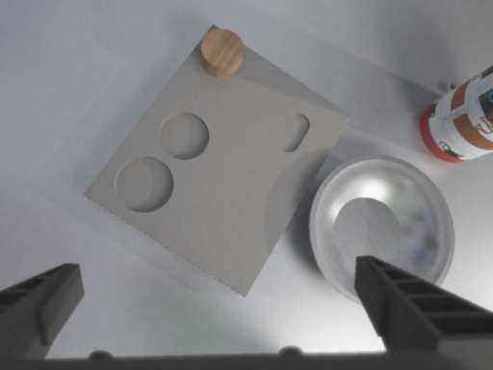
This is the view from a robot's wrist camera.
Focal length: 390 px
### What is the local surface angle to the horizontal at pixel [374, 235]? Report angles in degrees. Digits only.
0

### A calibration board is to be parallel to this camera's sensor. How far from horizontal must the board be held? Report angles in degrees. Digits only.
15

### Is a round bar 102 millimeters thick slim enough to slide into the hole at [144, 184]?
No

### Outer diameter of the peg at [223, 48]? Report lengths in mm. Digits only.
38

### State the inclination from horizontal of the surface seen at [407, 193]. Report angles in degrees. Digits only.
41

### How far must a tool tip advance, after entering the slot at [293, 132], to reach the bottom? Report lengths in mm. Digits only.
4

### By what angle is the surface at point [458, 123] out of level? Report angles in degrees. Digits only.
90

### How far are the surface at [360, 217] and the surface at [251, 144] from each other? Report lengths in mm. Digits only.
125

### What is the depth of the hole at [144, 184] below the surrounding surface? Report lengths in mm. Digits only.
7

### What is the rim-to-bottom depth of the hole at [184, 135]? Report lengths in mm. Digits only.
7

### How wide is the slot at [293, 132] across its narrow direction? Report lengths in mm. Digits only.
22

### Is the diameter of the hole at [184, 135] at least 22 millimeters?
Yes

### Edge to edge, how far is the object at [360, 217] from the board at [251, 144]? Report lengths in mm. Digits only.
9

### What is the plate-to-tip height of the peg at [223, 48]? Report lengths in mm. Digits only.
20

